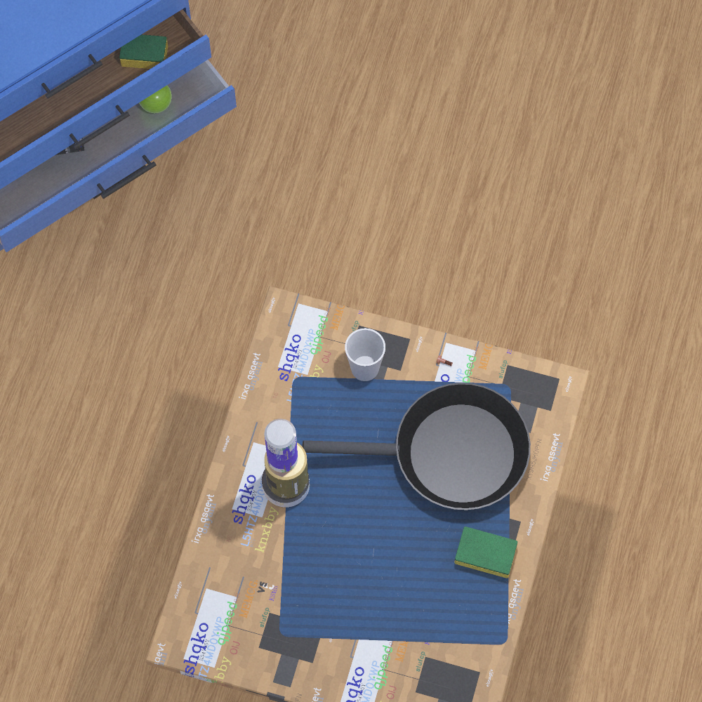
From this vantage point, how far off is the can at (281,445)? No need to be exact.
3.6 m
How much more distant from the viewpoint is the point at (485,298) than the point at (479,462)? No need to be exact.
1.0 m
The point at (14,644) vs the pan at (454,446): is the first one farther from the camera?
yes
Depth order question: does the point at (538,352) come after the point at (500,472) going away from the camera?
yes
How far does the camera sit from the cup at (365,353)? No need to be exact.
3.9 m
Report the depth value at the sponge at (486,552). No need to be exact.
3.8 m
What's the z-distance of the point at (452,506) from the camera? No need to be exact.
3.8 m
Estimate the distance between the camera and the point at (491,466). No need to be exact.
3.9 m
